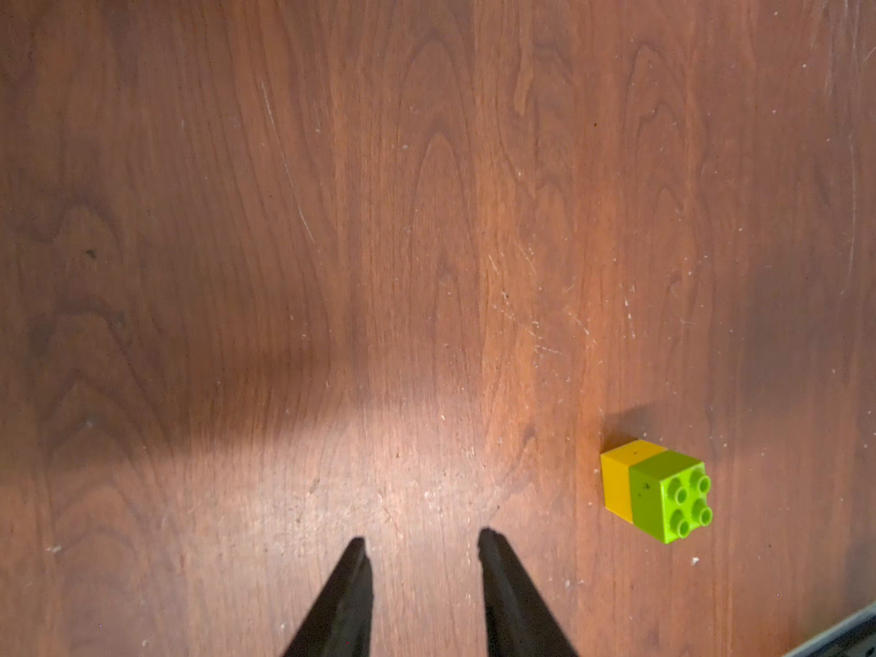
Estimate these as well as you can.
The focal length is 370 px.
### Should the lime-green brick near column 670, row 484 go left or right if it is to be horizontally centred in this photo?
left

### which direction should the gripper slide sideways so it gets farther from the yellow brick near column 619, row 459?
left

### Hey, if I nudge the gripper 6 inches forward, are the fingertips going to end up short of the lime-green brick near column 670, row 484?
no

